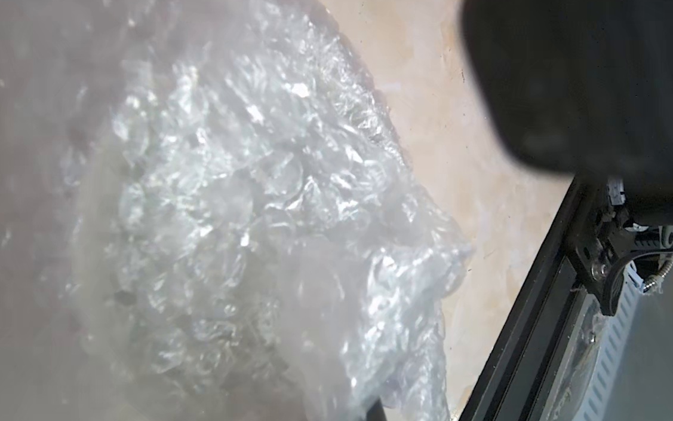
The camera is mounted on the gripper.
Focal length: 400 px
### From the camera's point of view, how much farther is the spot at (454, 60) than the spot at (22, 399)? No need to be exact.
13 cm

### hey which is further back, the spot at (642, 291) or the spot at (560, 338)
The spot at (642, 291)

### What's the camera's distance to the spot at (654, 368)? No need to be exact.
37 cm

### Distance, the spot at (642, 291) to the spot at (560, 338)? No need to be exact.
14 cm

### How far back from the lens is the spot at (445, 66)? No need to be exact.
26 cm

